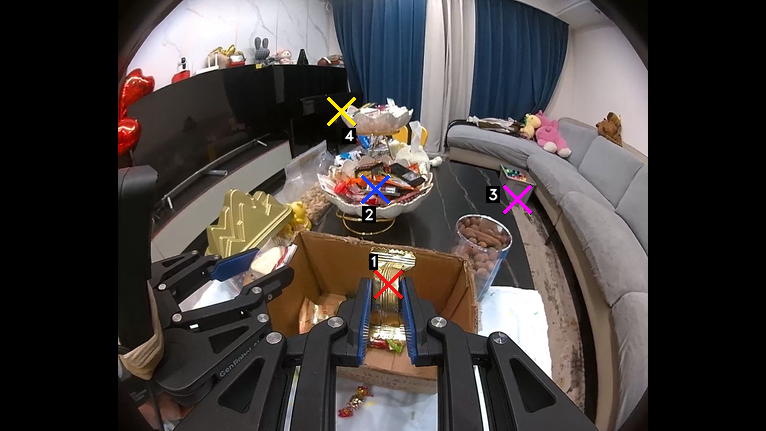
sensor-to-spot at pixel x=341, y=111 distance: 464 mm
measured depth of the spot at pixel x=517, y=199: 1370 mm
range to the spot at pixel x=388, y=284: 118 mm
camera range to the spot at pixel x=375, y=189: 442 mm
